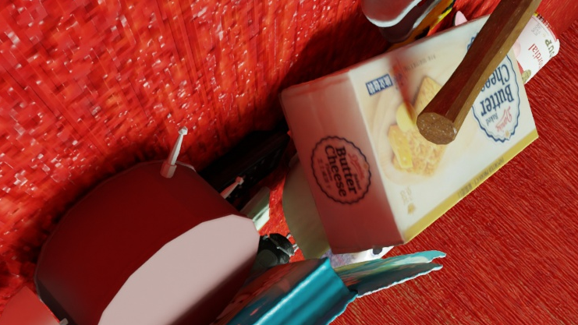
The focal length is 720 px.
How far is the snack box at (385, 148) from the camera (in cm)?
47.7
